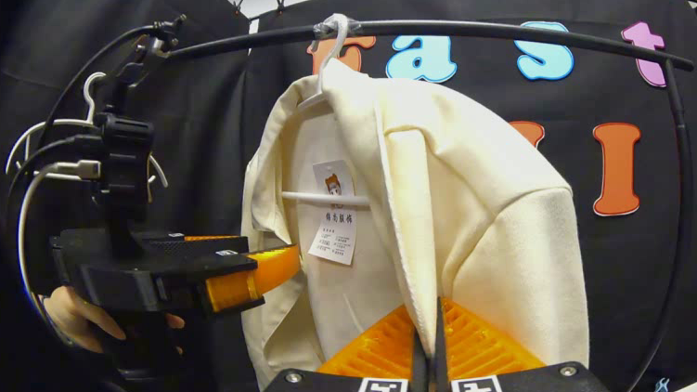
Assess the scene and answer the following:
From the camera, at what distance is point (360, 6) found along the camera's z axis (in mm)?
1027

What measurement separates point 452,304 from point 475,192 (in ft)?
0.211

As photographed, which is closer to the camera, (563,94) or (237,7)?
(563,94)

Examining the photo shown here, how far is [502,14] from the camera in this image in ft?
2.564

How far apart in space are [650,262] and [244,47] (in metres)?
1.228

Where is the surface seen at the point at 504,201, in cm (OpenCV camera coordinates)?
(7.1, 0.4, 12.3)

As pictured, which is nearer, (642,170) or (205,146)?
(642,170)

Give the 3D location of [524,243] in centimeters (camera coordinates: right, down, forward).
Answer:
(7.7, 2.7, 11.4)

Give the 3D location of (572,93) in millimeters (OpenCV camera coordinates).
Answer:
(686, -354, 674)

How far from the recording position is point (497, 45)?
79.2cm

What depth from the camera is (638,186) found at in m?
0.587

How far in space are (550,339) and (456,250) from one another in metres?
0.073

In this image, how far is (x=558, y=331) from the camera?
3.86 inches

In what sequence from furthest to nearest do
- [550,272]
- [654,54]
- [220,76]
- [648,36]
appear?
[220,76], [648,36], [654,54], [550,272]

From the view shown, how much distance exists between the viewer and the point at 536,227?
0.370 feet

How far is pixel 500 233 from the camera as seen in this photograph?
0.123m

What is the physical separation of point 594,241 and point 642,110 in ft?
1.758

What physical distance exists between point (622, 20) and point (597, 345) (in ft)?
4.687

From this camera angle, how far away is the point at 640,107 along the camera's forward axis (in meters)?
0.562

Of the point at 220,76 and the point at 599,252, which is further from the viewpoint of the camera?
the point at 220,76

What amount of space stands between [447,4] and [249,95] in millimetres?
954

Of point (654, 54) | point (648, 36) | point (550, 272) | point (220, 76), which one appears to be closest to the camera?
point (550, 272)

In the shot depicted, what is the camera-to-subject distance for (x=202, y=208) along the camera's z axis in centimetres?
104.5
